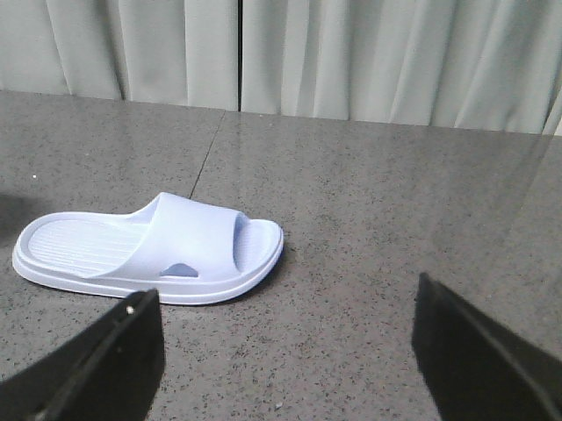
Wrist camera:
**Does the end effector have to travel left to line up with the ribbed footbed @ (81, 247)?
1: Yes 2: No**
1: Yes

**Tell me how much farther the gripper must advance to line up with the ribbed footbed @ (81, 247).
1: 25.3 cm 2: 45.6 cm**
1: 25.3 cm

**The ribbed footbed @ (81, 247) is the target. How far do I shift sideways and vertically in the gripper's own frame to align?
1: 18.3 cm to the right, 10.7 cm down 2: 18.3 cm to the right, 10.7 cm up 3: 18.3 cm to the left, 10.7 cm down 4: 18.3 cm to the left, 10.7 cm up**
3: 18.3 cm to the left, 10.7 cm down

